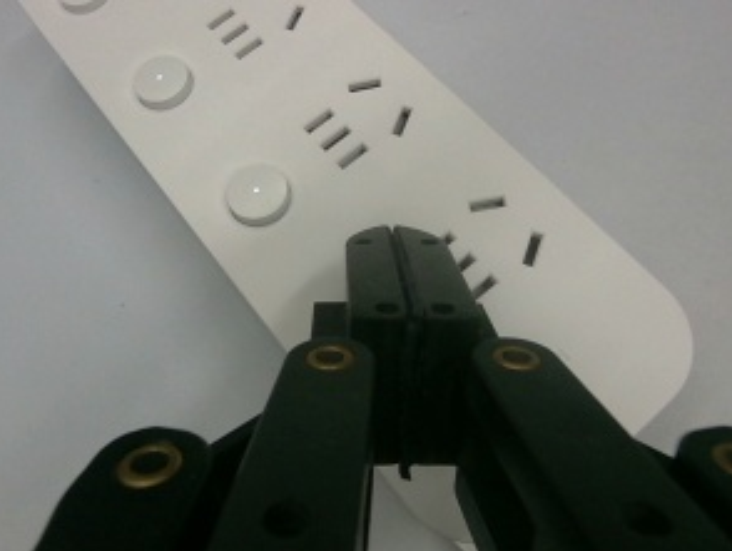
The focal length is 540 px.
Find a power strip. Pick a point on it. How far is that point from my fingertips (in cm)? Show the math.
Where the fingertips would meet: at (401, 309), depth ≈ 11.2 cm
Power strip: at (305, 143), depth ≈ 13.0 cm
Ahead = object depth - fingertip depth = 13.0 - 11.2 = 1.8 cm
Right of the fingertips ≈ -2.2 cm
Down from the fingertips ≈ -3.9 cm
Total distance = √(ahead² + right² + down²) = √(1.8² + (-2.2)² + (-3.9)²) = 4.8 cm
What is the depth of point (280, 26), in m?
0.142
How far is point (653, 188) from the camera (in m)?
0.150
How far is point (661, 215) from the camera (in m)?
0.147
